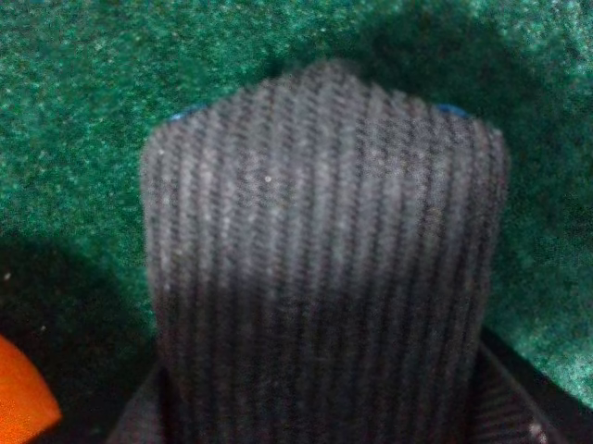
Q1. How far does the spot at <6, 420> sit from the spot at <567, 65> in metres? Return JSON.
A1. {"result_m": 0.141}

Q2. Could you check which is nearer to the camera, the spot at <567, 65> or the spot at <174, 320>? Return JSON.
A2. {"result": "spot at <174, 320>"}

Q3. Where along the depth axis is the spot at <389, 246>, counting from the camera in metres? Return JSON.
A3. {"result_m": 0.082}

